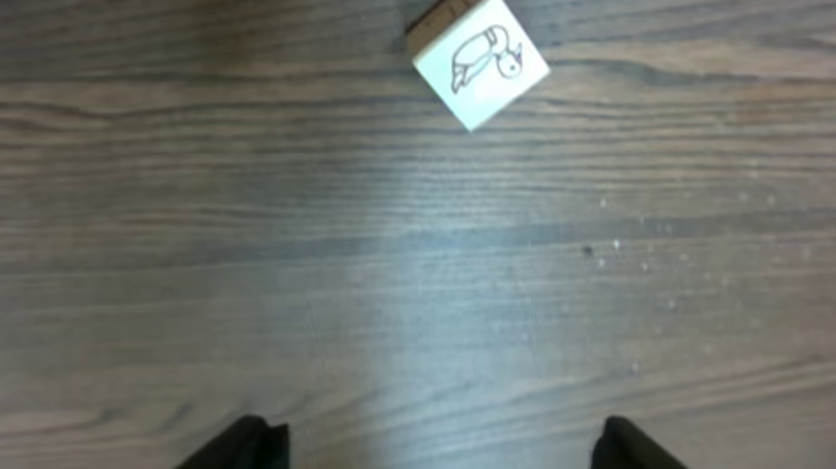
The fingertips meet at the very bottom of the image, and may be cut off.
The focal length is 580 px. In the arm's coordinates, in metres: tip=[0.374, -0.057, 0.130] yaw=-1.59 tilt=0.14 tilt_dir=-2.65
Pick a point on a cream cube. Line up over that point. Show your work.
Cream cube: at (475, 53)
Spot straight below the gripper: (393, 133)
Error right in the picture ≈ 0.023 m
Error up in the picture ≈ 0.036 m
Picture right, in the arm's axes = (cos(yaw), sin(yaw)) = (cos(-1.59), sin(-1.59)) = (-0.019, -1.000)
Picture up, in the arm's axes = (-sin(yaw), cos(yaw)) = (1.000, -0.019)
Move = error right × picture right + error up × picture up = 0.023 × (-0.019, -1.000) + 0.036 × (1.000, -0.019) = (0.036, -0.024) m
New position = tip + move = (0.374, -0.057) + (0.036, -0.024) = (0.410, -0.081) m
Length of the move = √(0.036² + (-0.024)²) = 0.043 m
Lined up before the move (within 0.02 m)? 0.043 ≥ 0.02, so no
